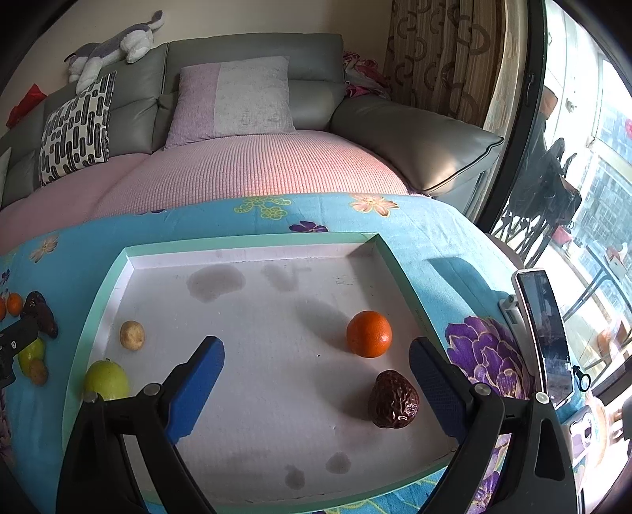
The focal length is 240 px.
From which side should air be blown at the small tan fruit seen at (132, 332) to move it away from the photo's middle, left or right?
Answer:
right
Imagine wiping the image blank with a sideways stroke beginning at the right border. Does the small tan fruit seen at (132, 332) vanish ahead of the centre point?
Answer:
no
